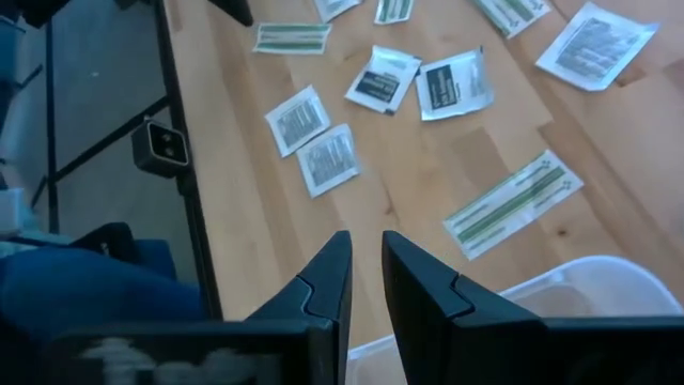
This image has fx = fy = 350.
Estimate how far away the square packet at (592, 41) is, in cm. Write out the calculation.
Real size ~ 5.1 cm
Opposite edges: (570, 22), (624, 68)
Size in pixels = sqrt((624 - 570)**2 + (68 - 22)**2) = 71 px
Distance = focal length * real size / size in pixels = 350 * 5.1 / 71 = 25.1 cm
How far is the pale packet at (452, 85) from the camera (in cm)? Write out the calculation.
Real size ~ 5.5 cm
Opposite edges: (417, 94), (487, 77)
Size in pixels = sqrt((487 - 417)**2 + (94 - 77)**2) = 72 px
Distance = focal length * real size / size in pixels = 350 * 5.5 / 72 = 26.7 cm
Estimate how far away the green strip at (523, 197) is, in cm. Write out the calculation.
Real size ~ 8.3 cm
Opposite edges: (461, 240), (563, 170)
Size in pixels = sqrt((563 - 461)**2 + (240 - 170)**2) = 124 px
Distance = focal length * real size / size in pixels = 350 * 8.3 / 124 = 23.4 cm
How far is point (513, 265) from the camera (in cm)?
23.6
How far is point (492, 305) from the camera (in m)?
0.063
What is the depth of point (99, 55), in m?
2.033
